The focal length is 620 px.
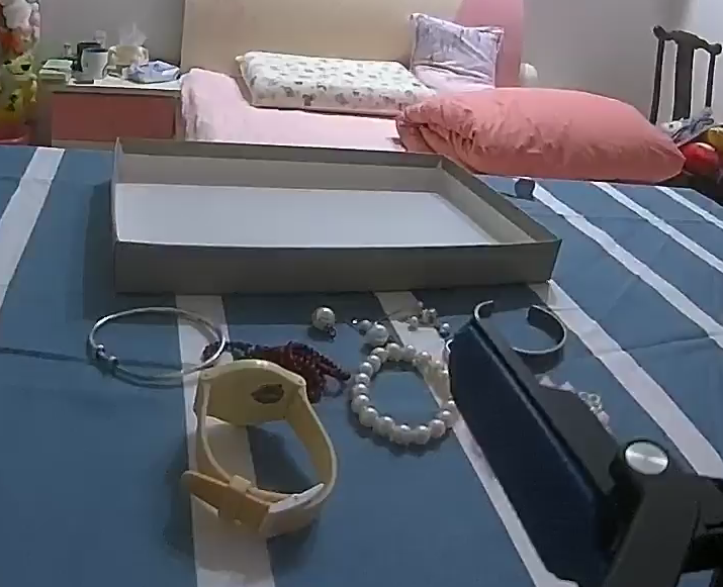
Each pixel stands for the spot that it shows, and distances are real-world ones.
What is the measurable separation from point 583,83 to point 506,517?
3.076 m

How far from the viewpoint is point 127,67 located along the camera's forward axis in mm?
2009

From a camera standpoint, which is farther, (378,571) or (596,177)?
(596,177)

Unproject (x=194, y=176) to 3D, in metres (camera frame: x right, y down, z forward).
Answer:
(-0.148, -0.104, 0.533)

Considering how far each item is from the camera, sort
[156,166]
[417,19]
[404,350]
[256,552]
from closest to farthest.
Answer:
[256,552], [404,350], [156,166], [417,19]

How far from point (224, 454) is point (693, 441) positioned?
0.269 meters

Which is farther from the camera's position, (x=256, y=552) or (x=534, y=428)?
(x=256, y=552)

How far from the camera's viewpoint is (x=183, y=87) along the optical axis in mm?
2035

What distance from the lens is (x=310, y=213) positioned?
52.2 centimetres

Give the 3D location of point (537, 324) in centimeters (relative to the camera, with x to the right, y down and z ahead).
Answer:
(12.4, 2.6, 42.4)

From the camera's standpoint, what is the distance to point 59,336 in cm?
30.9

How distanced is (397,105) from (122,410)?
1.948m

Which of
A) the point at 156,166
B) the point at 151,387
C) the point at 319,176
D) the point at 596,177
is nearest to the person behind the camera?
the point at 151,387

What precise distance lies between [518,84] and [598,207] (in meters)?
2.158

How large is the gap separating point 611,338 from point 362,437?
0.219 m

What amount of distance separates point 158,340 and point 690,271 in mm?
497

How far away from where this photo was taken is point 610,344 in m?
0.416

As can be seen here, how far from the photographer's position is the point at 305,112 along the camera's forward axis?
197.7 cm

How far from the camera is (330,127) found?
73.45 inches

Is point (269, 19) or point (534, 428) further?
point (269, 19)

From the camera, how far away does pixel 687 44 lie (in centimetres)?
249.2

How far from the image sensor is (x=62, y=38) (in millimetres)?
2045

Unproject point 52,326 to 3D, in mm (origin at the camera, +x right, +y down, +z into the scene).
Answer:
(-168, 24, 315)
